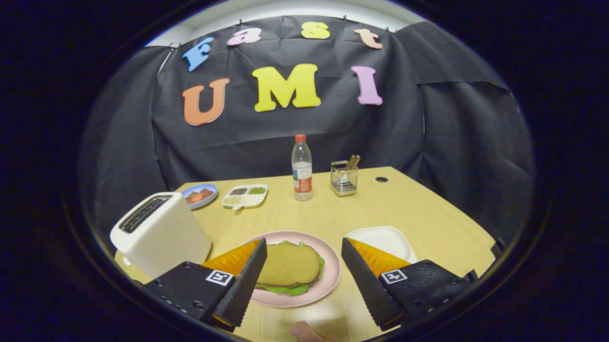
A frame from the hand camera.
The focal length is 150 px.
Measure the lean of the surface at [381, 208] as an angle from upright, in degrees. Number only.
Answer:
90
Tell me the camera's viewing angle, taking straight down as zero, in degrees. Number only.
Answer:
71
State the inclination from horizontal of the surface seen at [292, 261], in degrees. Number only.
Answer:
3
